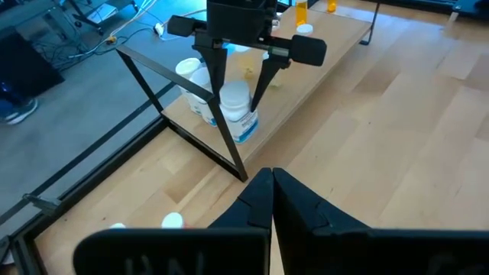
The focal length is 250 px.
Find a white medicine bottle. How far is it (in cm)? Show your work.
Pixel: (241, 119)
Endpoints: (229, 82), (249, 137)
Span in the image = √((249 − 229)² + (137 − 82)²) = 59 px
Actual span ≈ 8.5 cm
Distance = focal length × actual span ÷ span in the image = 250 × 8.5 ÷ 59 = 36.0 cm
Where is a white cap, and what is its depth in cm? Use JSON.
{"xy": [172, 221], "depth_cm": 28.7}
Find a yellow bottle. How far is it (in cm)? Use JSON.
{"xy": [299, 14], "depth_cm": 50.9}
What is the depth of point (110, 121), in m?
1.641
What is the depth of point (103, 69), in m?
2.080
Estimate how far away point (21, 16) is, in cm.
193.2
